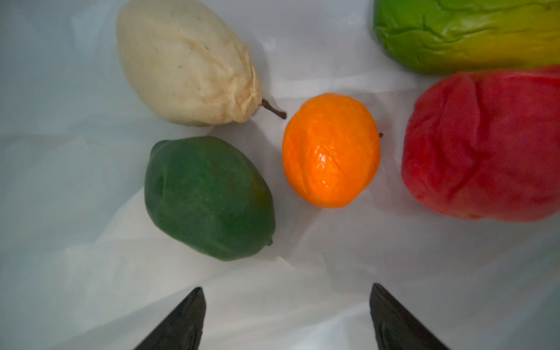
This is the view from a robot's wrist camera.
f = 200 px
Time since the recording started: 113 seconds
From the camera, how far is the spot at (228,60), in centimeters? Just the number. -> 11.1
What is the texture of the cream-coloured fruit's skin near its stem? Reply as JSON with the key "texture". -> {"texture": "wrinkled"}
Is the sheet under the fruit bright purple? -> No, it's whitish.
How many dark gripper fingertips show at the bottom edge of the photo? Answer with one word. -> Two
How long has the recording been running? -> 113 seconds
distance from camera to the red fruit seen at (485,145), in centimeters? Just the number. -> 8.3
